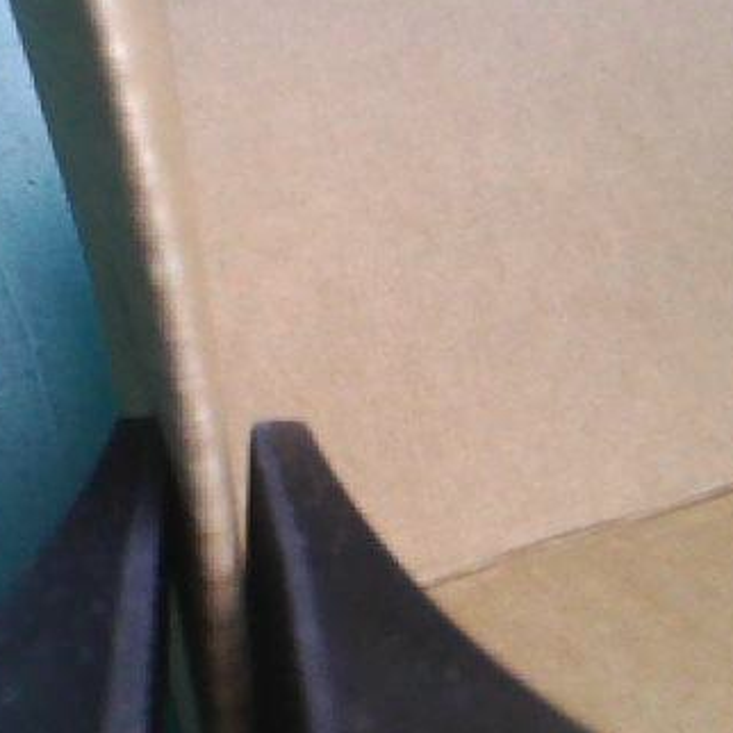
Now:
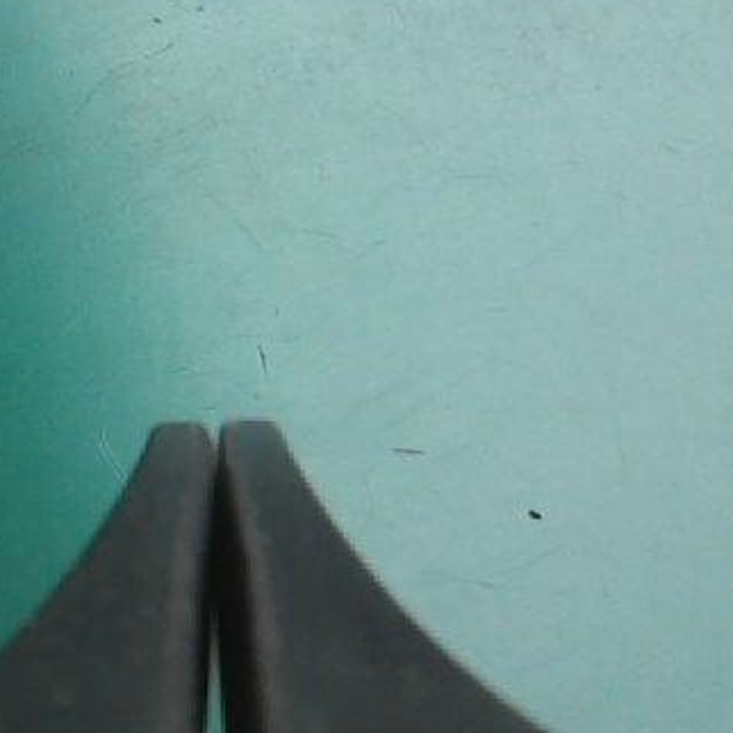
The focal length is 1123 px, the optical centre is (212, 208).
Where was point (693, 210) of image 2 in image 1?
out of view
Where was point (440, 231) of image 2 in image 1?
out of view
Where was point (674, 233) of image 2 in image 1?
out of view
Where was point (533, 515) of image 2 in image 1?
out of view
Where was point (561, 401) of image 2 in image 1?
out of view
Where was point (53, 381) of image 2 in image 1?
out of view
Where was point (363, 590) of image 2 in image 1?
on the gripper
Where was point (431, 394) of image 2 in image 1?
out of view
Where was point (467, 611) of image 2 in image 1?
out of view
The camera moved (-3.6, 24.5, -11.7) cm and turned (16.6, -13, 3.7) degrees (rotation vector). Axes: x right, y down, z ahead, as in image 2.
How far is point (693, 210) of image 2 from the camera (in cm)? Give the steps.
In image 1: out of view, so can't triangulate
Estimated depth ≈ 34.3 cm
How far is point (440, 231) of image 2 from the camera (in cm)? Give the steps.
In image 1: out of view, so can't triangulate
Estimated depth ≈ 34.7 cm
